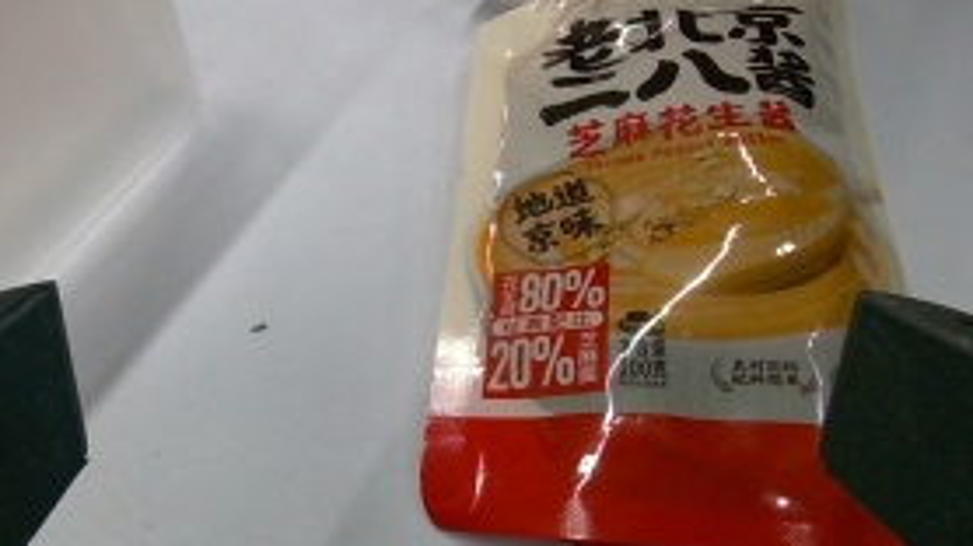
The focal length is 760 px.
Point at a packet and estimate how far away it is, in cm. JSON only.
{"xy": [670, 250], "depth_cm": 14.6}
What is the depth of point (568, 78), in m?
0.18
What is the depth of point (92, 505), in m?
0.15
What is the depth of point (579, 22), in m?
0.19
